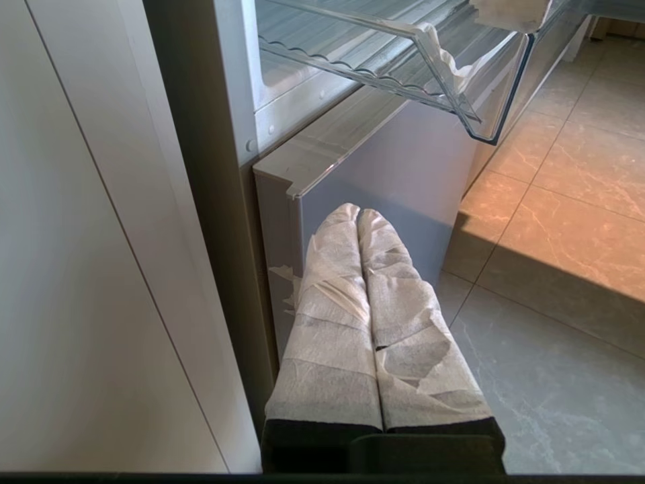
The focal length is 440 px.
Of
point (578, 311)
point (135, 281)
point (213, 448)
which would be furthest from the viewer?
point (578, 311)

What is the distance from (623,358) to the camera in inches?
44.29

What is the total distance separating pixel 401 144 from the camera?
19.04 inches

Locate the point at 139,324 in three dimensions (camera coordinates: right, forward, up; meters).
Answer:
(-0.147, 0.349, -0.066)

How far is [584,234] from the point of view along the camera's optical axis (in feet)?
4.722

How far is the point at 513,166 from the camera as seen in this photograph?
5.584 feet

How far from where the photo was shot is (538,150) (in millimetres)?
1774

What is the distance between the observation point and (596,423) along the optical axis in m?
1.011

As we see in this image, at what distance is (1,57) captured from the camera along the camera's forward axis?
197mm

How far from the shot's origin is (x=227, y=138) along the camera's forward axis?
338mm

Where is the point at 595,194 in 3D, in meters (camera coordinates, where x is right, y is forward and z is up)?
(0.979, 1.582, 0.169)

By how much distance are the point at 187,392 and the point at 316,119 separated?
308mm

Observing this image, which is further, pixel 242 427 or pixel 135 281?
pixel 242 427

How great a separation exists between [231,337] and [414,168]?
31.2cm

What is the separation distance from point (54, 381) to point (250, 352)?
0.265m

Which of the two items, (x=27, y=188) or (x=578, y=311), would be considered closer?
(x=27, y=188)

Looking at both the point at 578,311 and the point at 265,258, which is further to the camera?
the point at 578,311

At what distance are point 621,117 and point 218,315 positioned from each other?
2163mm

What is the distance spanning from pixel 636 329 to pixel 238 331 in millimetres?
1171

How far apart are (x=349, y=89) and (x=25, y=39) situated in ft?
0.981

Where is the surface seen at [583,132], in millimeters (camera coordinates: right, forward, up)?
(1102, 1867, 461)

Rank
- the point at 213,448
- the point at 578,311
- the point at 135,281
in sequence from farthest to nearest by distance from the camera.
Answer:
the point at 578,311
the point at 213,448
the point at 135,281

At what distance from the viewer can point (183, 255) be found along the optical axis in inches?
14.46
